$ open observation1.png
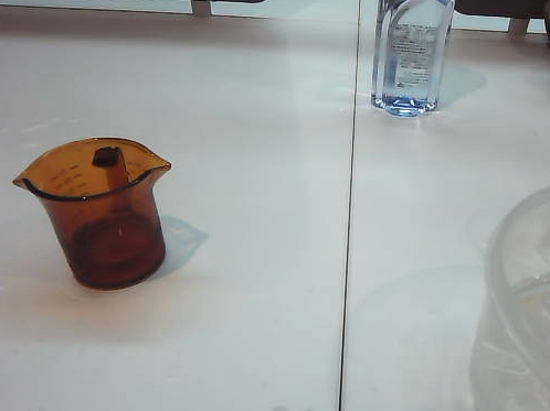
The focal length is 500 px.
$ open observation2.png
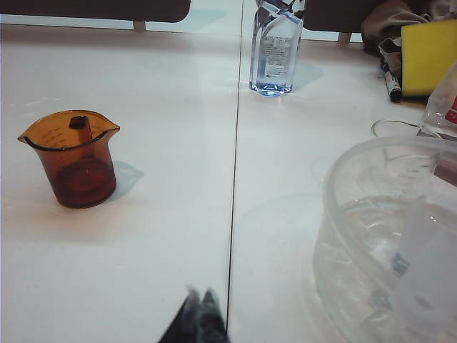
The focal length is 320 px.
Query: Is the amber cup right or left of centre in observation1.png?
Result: left
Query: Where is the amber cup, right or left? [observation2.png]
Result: left
